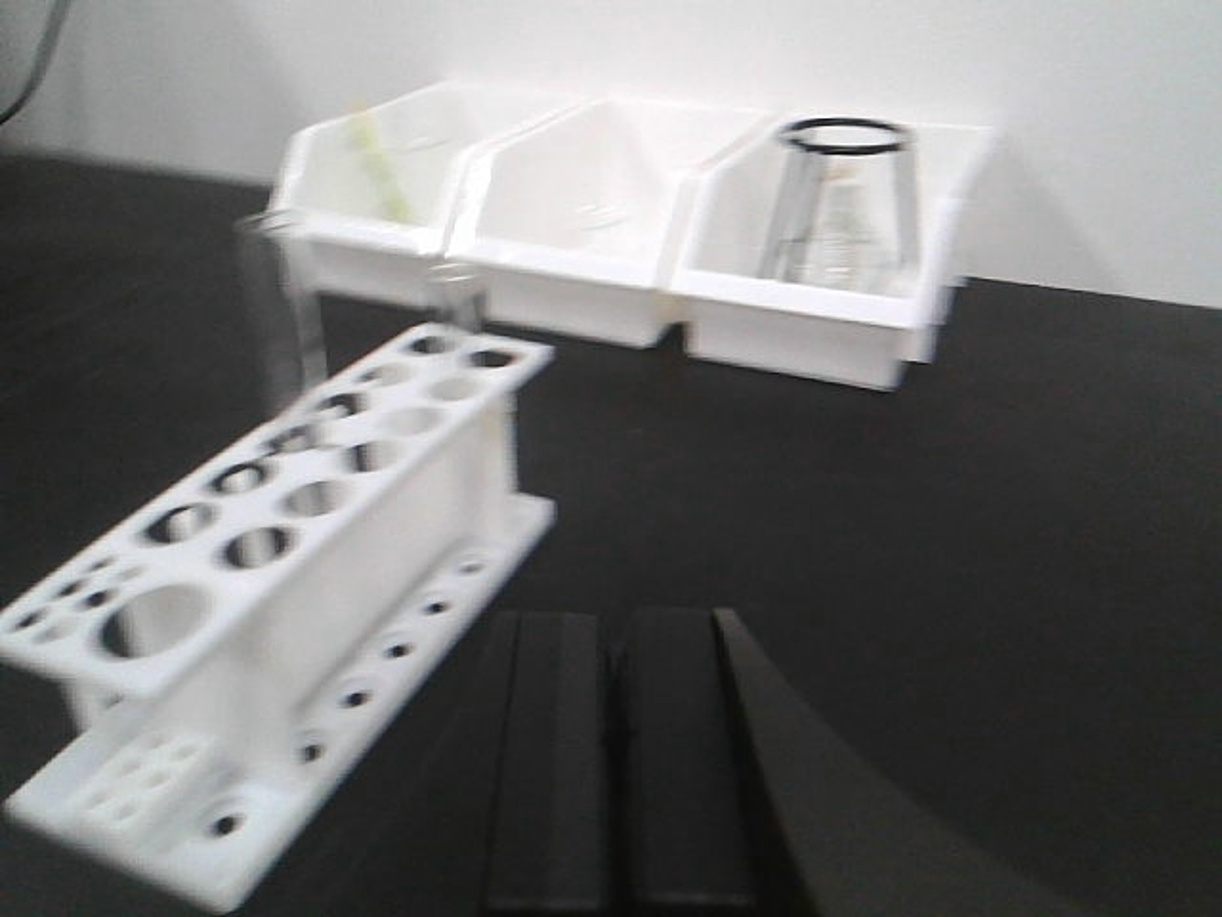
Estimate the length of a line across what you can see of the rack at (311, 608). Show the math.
Actual span ≈ 11.8 cm
Opposite edges: (166, 489), (413, 691)
Apparent span = √((413 - 166)² + (691 - 489)²) = 319 px
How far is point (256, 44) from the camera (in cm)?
93.6
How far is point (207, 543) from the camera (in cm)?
31.7
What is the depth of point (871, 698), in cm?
38.2
